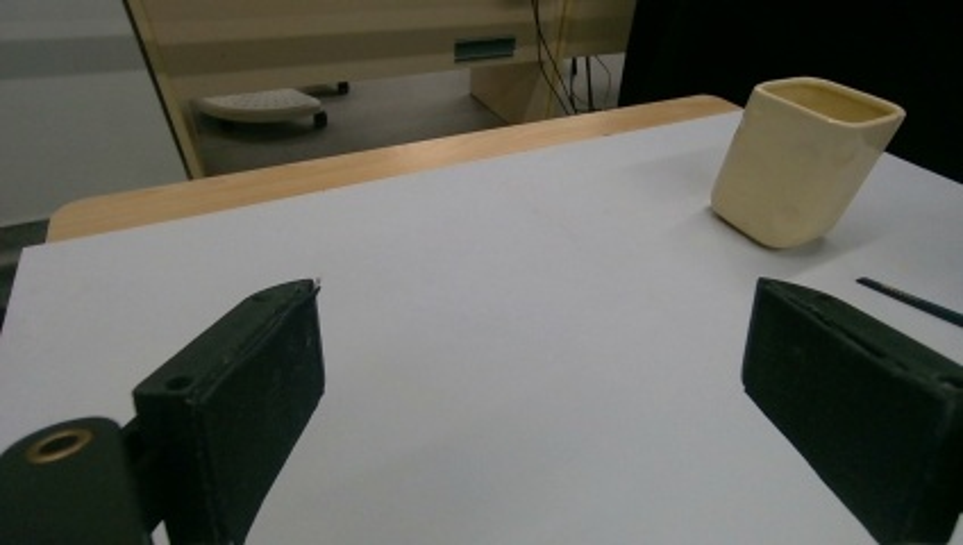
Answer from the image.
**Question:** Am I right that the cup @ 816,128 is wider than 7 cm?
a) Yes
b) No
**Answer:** a

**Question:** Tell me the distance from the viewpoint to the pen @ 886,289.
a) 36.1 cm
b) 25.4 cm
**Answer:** a

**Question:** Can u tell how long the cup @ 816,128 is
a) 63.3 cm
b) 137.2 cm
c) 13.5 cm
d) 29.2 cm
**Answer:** c

